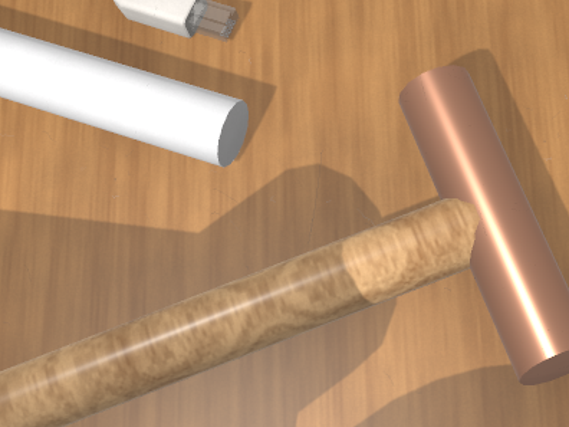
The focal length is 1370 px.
Q: I want to know how far the plug at x=173, y=7 is from the camera. I need it in inches. Roughly is fine. Just the number.
A: 20
Q: Under 31 inches from the camera, the hammer at x=229, y=324? Answer yes or no.
A: Yes
Q: Compute the norm of the vector from the hammer at x=229, y=324 to the plug at x=173, y=7. I need it in inches. Roughly is fine. Just the number.
A: 5
Q: Can you tell how far the spot at pixel x=497, y=260 is from the camera in inches? Roughly is fine. Just the number.
A: 17
Q: Can you tell how far the spot at pixel x=507, y=248 is from the camera in inches? Roughly is fine. Just the number.
A: 17
Q: how far away is the spot at pixel x=10, y=250 from the camera in this shot
I need it in inches. Roughly is fine. Just the number.
A: 20
Q: For this image, determine the depth of the spot at pixel x=125, y=3. I need it in inches. Roughly is fine. Just the number.
A: 21
Q: What's the length of the vector from the spot at pixel x=497, y=260 to the spot at pixel x=477, y=197 in inches? Roughly is fine. Just the number.
A: 1
